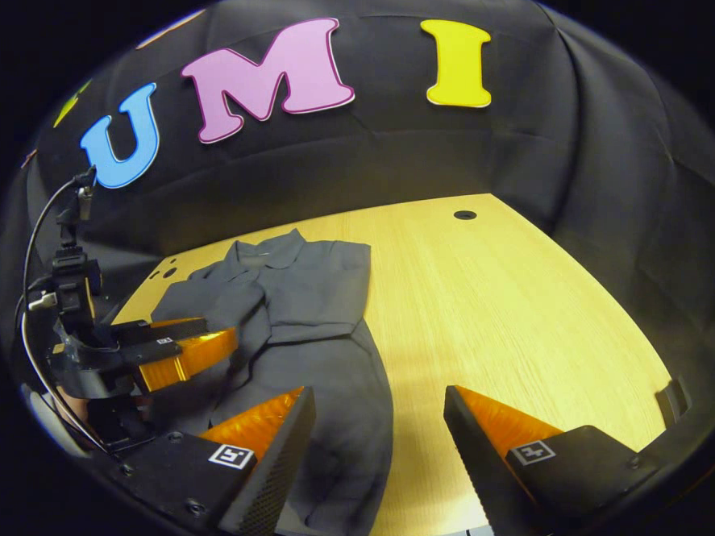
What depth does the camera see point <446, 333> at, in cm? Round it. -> 29cm.
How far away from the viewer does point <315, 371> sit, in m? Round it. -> 0.28m.
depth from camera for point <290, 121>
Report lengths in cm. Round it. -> 48cm.
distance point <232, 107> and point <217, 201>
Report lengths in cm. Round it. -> 30cm.
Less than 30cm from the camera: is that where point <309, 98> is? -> No.
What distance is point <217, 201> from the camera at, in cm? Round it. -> 62cm.
